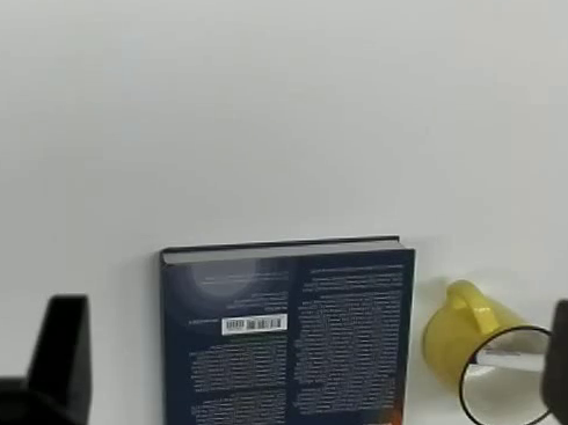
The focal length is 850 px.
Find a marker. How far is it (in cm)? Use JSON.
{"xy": [508, 361], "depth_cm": 70.9}
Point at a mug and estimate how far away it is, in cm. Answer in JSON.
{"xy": [448, 345], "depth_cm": 70.3}
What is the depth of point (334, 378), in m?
0.721
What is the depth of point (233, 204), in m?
0.708
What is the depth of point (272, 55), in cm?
67.4
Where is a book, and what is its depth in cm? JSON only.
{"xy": [286, 387], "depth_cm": 71.8}
